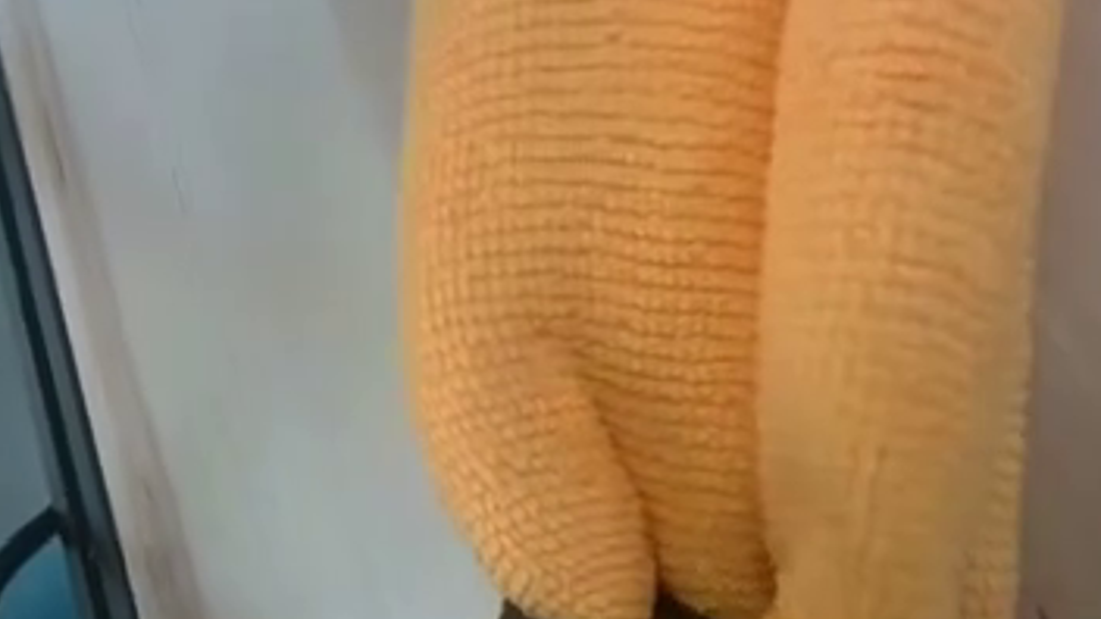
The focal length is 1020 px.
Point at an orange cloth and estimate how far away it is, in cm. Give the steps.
Location: (720, 298)
Edge pixels: (403, 339), (1023, 390)
Span in pixels = √((1023 − 403)² + (390 − 339)²) = 622 px
Real span ≈ 5.6 cm
Depth = focal length × real span ÷ span in pixels = 1020 × 5.6 ÷ 622 = 9.2 cm
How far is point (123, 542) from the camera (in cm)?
19.0
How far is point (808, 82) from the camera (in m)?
0.085
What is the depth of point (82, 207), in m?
0.198
